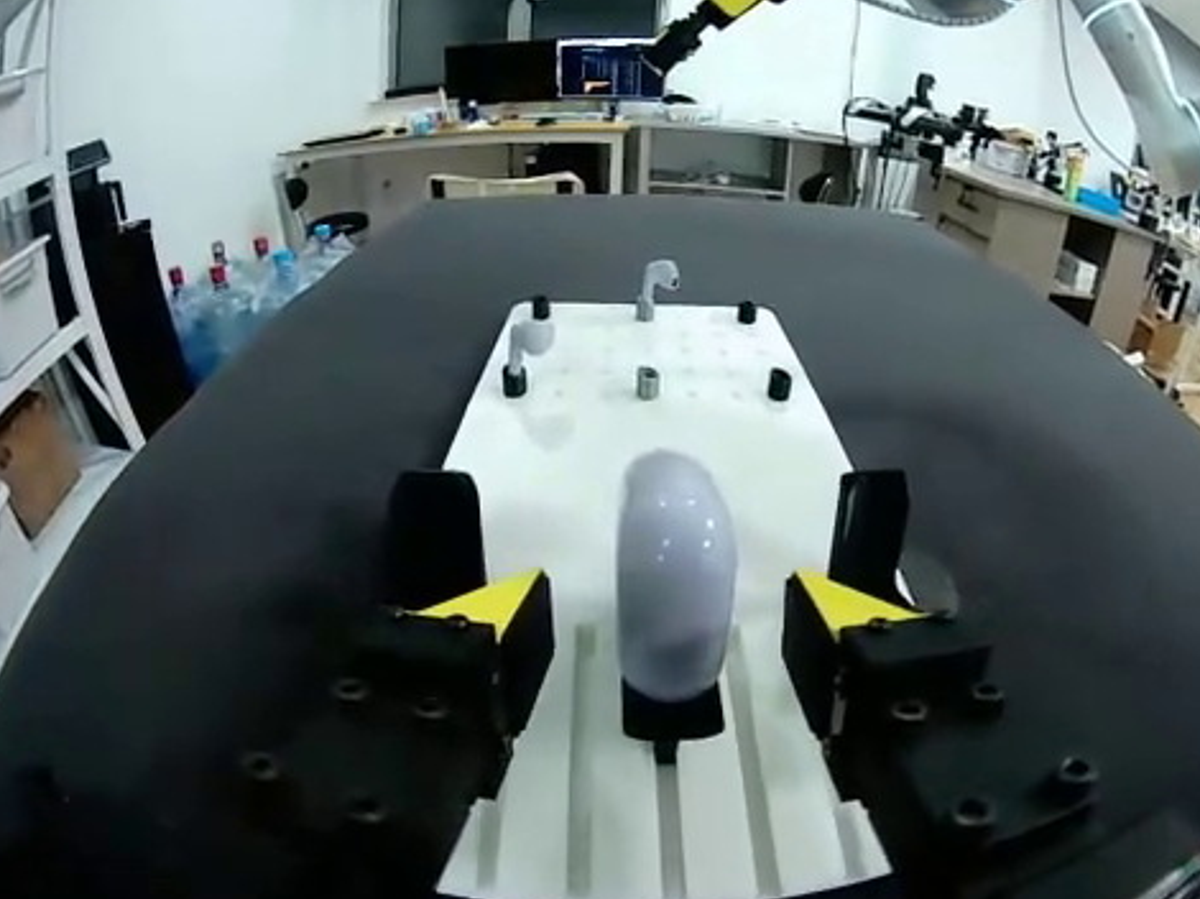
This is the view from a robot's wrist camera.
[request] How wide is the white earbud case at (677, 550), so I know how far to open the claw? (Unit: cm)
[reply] 2.2 centimetres
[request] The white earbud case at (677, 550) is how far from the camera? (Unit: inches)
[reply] 3.8 inches
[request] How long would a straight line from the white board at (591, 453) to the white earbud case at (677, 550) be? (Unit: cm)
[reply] 11.5 centimetres
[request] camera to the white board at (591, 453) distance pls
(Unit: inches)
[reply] 8.1 inches
